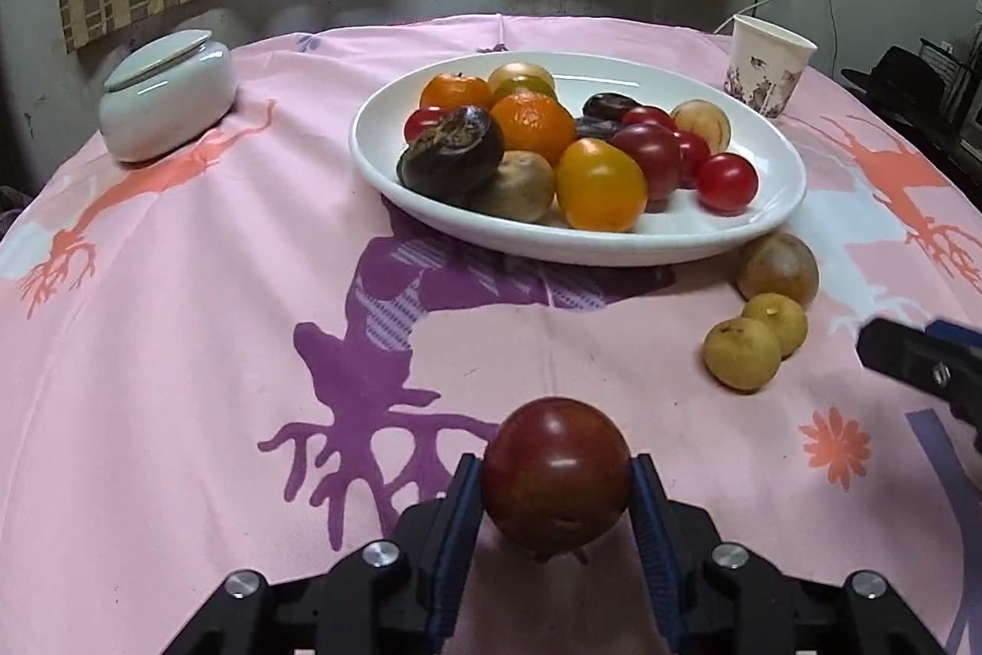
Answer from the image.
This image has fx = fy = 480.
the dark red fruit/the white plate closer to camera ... The dark red fruit
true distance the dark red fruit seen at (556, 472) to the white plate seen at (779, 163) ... 24 cm
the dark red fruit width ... 4 cm
